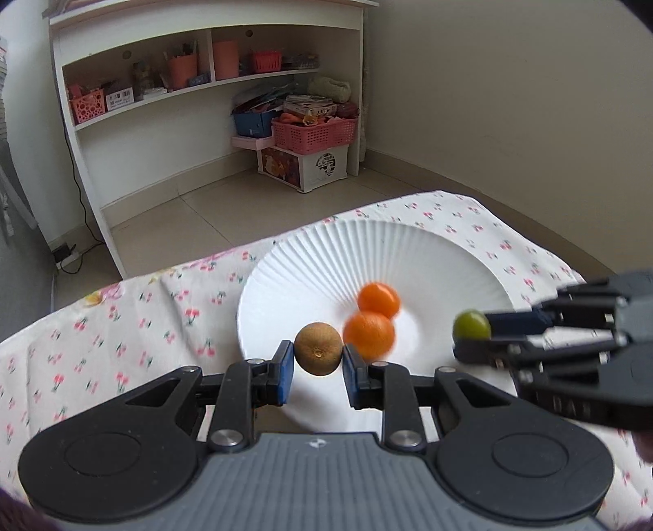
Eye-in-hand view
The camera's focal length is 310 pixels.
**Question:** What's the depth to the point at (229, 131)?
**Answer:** 45.4in

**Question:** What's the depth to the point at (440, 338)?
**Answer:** 8.8in

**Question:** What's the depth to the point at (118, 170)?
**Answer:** 36.0in

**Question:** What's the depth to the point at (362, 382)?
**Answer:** 4.1in

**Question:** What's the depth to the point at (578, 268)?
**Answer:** 29.4in

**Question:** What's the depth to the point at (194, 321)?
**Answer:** 9.5in

